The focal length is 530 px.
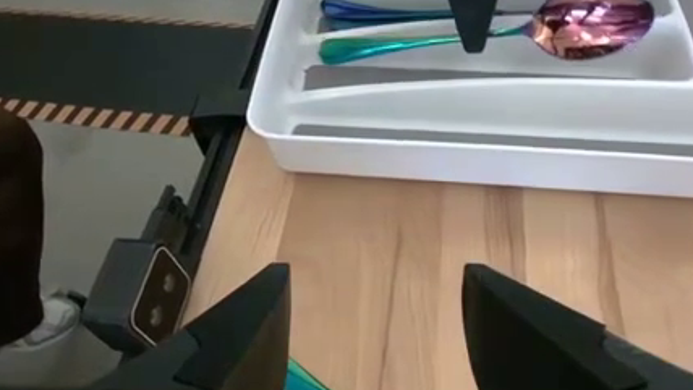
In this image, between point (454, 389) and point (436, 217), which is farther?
point (436, 217)

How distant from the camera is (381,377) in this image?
262 mm

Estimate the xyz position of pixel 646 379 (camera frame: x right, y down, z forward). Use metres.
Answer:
(0.035, 0.022, 0.063)

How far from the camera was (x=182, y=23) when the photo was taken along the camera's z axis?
1732mm

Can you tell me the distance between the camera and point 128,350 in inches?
9.83

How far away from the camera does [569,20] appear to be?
33.8 cm

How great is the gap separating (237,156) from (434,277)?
15.1 centimetres

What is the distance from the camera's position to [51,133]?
146.0 cm

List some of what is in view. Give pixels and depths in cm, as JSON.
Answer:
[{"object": "spoon", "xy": [598, 21], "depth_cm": 33.3}]

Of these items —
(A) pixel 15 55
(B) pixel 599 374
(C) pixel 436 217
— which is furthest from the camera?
(A) pixel 15 55

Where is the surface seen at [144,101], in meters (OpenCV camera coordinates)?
(-0.597, -0.278, 1.520)

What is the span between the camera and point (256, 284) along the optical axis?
9.1 cm

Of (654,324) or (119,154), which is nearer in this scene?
(654,324)

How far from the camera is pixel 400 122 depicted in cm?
34.1

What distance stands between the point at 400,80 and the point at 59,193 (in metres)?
1.248

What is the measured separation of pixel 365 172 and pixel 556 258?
0.119 meters

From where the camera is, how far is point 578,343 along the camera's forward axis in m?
0.072

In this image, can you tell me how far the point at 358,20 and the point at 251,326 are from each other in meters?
0.359
